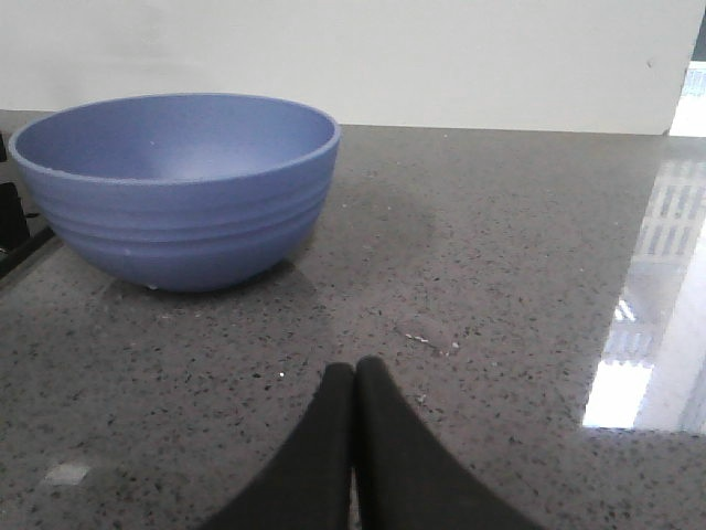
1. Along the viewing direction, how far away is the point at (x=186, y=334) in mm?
Approx. 238 millimetres
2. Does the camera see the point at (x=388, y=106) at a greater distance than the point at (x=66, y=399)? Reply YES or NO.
YES
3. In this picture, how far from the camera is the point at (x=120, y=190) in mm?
Approx. 197 millimetres
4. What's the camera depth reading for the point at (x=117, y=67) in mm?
Approx. 536 millimetres
